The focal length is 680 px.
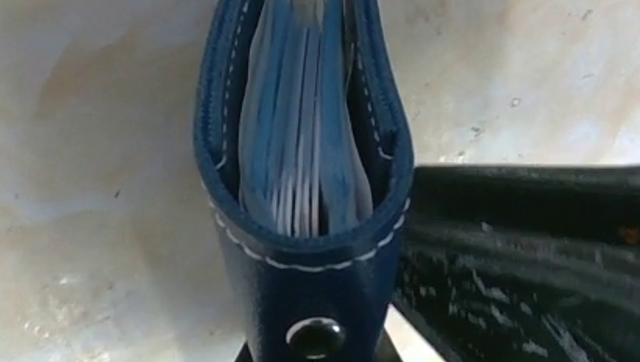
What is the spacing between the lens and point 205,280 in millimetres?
152

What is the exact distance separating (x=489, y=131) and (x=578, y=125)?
3.9 centimetres

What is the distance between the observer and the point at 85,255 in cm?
13.2

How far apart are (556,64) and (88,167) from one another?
0.407 feet

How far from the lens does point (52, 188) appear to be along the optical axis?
122mm

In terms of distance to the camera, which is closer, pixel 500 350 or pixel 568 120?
pixel 500 350

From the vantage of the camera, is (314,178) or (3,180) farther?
(3,180)

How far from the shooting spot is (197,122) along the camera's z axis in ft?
0.26

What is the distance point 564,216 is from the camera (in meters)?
0.12

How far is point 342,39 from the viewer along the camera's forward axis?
96 mm

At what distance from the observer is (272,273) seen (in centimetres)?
6.8

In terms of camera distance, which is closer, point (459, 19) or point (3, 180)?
point (3, 180)

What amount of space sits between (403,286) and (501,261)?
2.1 centimetres

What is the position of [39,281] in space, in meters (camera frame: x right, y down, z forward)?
(-0.054, 0.020, 0.129)

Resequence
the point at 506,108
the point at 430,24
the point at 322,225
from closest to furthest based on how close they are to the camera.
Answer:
the point at 322,225, the point at 430,24, the point at 506,108

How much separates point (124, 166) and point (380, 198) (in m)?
0.07

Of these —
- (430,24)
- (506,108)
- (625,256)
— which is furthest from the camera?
(506,108)

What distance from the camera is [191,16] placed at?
0.12m

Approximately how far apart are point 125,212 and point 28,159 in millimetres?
22

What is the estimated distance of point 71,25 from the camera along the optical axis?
11.1 centimetres

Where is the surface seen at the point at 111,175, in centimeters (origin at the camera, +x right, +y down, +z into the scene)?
(-3.9, -0.1, 12.7)

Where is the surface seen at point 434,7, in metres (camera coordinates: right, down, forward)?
(0.025, -0.037, 0.150)

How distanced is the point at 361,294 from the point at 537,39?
0.12 m
